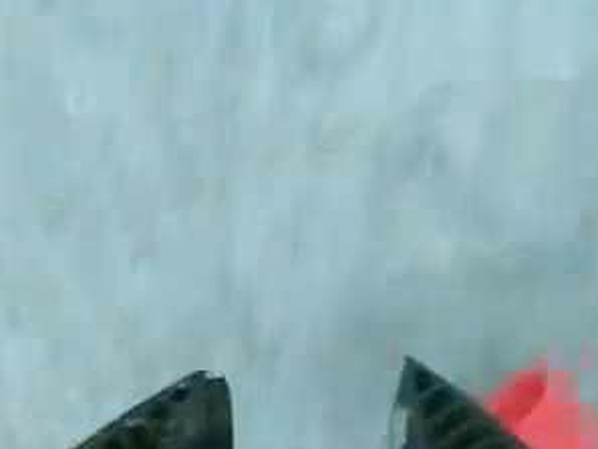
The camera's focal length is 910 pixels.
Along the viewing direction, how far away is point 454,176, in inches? The depth is 7.3 inches.
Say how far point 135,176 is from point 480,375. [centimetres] Just about 7.8 centimetres.
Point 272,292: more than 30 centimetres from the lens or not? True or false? false
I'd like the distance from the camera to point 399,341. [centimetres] 17.9 centimetres, roughly.
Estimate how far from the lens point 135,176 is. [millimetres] Depth: 181 millimetres.
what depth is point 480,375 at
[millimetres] Somewhere near 179 millimetres.
